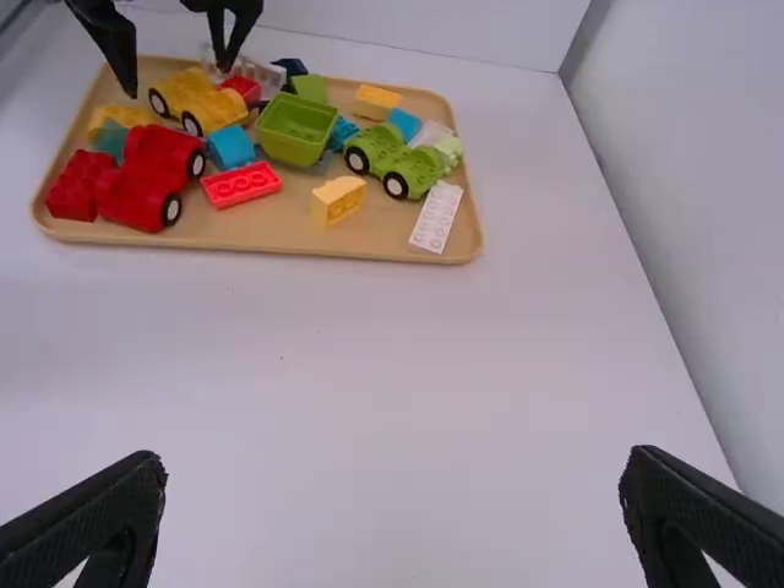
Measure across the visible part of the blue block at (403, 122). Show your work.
Physical size: about 3.4 cm
Edges: (390, 113), (415, 132)
Apparent size = sqrt((415 - 390)^2 + (132 - 113)^2) = 31 px
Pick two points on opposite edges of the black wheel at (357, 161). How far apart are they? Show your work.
Physical size: about 3.0 cm
Edges: (346, 150), (368, 172)
Apparent size = sqrt((368 - 346)^2 + (172 - 150)^2) = 31 px
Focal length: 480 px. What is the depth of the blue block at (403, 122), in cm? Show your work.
Depth = focal length * physical size / apparent size = 480 * 3.4 / 31 = 52.6 cm
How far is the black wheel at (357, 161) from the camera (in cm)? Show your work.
Depth = focal length * physical size / apparent size = 480 * 3.0 / 31 = 46.5 cm
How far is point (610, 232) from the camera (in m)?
0.51
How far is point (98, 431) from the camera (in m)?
0.30
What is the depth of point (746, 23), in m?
0.42
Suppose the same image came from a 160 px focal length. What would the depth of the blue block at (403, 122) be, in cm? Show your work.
Depth = focal length * physical size / apparent size = 160 * 3.4 / 31 = 17.5 cm
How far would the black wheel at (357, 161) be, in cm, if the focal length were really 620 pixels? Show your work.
Depth = focal length * physical size / apparent size = 620 * 3.0 / 31 = 60.0 cm
